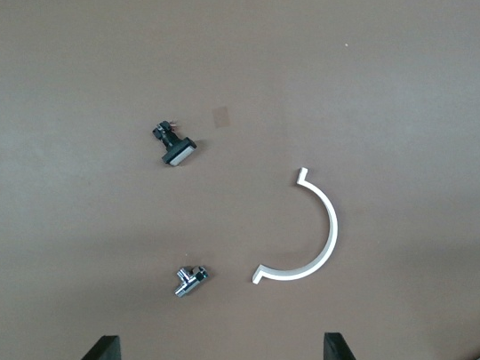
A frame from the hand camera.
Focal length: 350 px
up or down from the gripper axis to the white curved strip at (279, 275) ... down
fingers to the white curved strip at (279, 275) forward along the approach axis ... 15 inches
